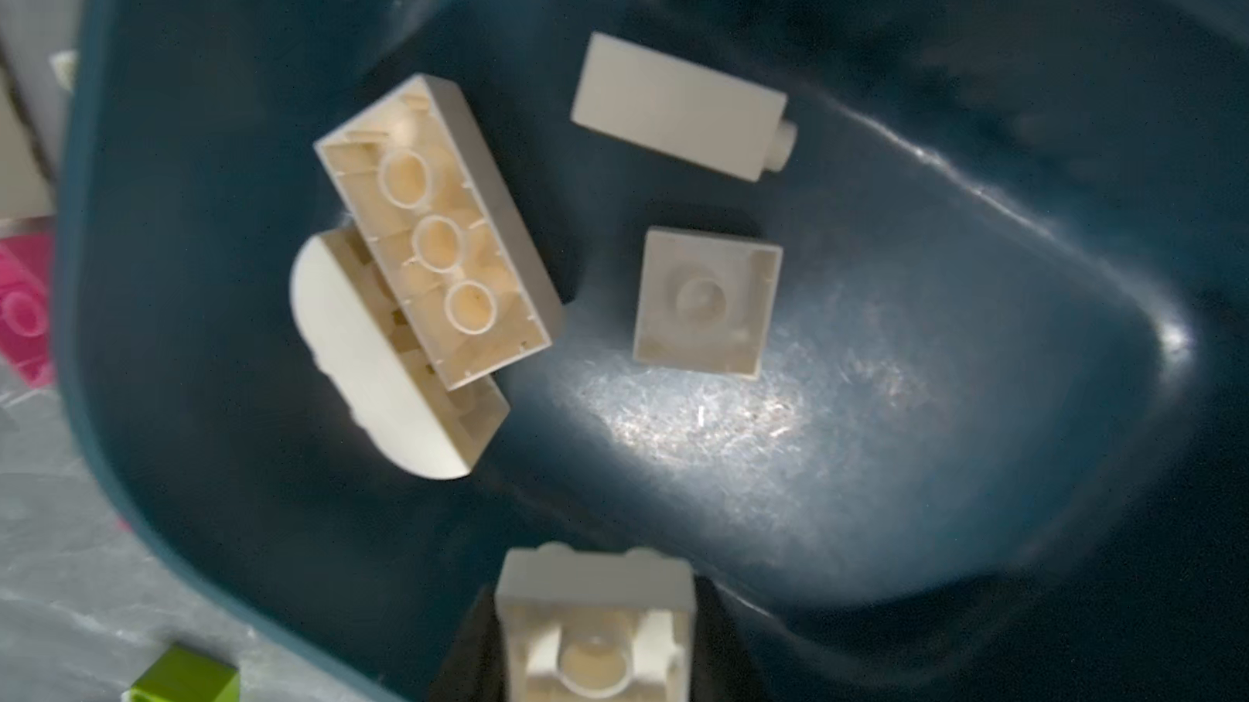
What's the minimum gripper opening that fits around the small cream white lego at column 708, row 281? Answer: about 3.2 cm
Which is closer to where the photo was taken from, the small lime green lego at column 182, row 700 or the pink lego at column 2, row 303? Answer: the pink lego
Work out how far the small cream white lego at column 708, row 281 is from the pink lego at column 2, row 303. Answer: about 20.7 cm
